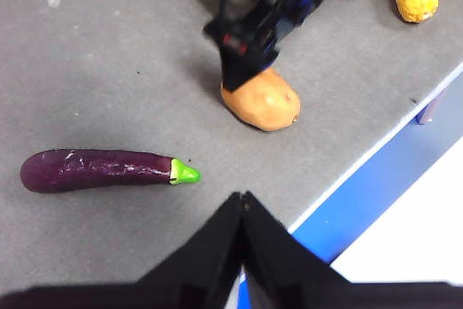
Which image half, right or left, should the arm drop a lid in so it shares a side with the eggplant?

Left.

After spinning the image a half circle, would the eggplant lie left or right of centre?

Right.

